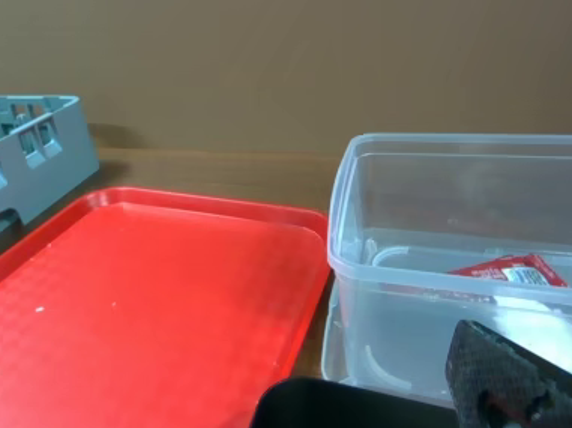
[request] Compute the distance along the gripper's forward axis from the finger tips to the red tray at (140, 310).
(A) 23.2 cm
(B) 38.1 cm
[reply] A
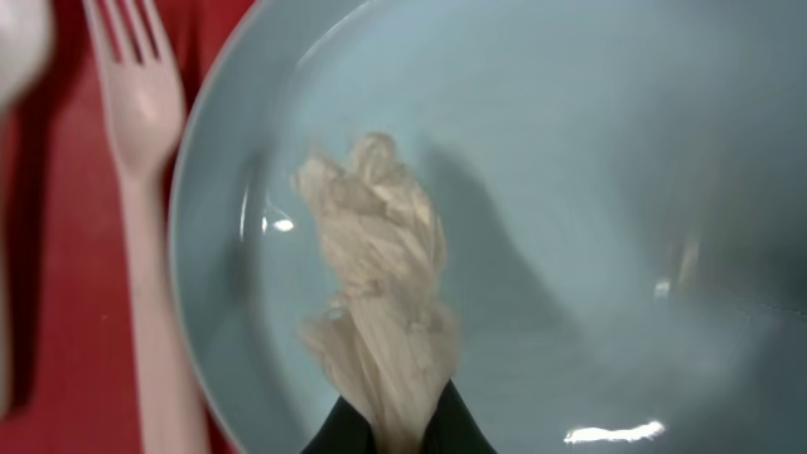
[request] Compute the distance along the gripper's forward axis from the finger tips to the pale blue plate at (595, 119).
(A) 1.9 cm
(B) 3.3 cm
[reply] B
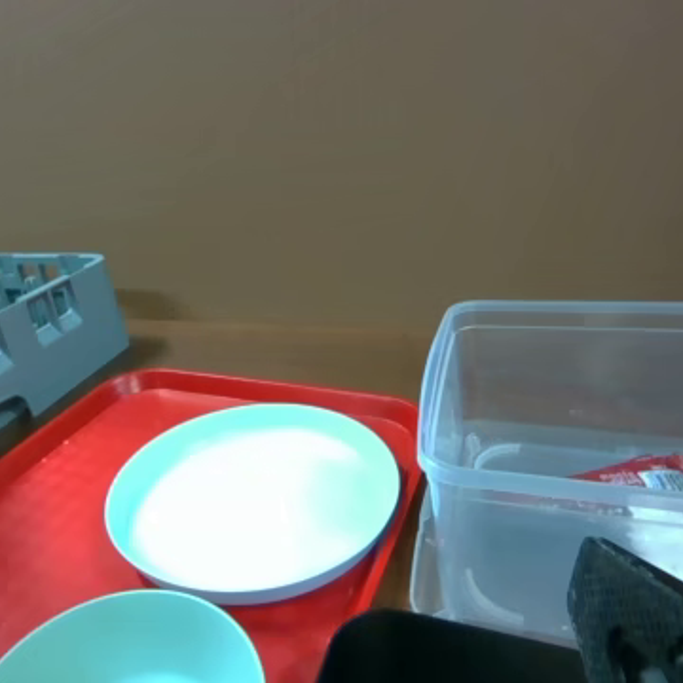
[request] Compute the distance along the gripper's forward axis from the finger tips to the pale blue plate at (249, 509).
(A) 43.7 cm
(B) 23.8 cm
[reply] B
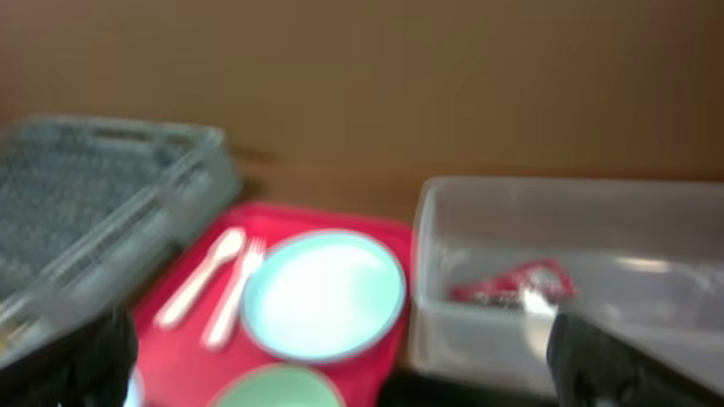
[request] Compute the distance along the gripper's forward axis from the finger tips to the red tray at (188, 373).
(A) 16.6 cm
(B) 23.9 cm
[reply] B
